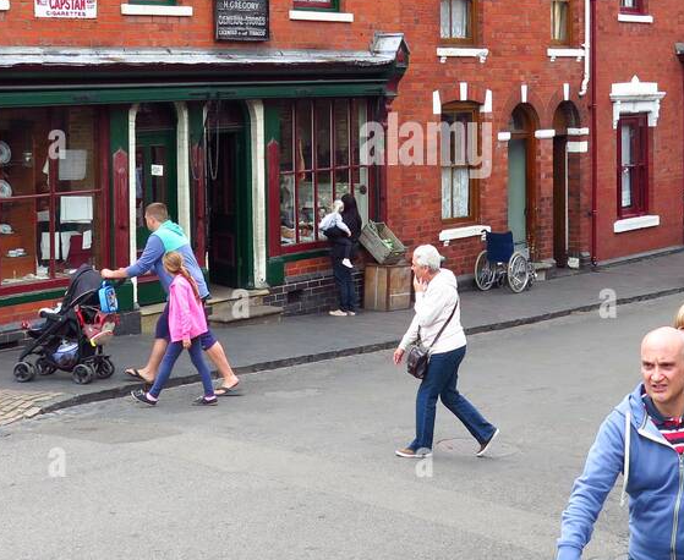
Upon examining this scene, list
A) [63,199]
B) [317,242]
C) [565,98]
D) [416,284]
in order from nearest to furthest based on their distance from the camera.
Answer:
[416,284], [63,199], [317,242], [565,98]

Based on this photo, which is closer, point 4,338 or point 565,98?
point 4,338

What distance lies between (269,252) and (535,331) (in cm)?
397

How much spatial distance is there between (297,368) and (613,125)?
1344 centimetres

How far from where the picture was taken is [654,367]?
5383 millimetres

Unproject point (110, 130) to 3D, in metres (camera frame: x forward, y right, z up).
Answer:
(17.99, -2.92, 1.90)

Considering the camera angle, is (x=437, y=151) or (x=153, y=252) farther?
(x=437, y=151)

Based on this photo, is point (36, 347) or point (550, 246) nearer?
point (36, 347)

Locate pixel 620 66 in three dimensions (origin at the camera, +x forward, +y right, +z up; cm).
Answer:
(2795, 560, 428)

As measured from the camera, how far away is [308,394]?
14.8m

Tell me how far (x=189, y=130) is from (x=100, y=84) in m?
1.79

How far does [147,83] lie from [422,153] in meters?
6.33

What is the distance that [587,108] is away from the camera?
27.1 m

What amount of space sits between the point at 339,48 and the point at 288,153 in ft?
6.04

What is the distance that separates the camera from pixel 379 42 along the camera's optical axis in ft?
71.4

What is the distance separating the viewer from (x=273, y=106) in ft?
66.4

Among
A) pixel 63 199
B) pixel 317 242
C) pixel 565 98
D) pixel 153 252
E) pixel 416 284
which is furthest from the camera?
pixel 565 98

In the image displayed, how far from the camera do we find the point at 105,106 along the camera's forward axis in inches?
705

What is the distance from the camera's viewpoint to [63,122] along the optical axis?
17.5 metres

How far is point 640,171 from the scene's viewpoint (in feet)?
95.3

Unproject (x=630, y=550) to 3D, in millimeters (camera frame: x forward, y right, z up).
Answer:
(5594, 1142, -1070)

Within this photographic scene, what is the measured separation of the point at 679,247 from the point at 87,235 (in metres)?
16.5

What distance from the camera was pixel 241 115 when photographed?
19.9 metres
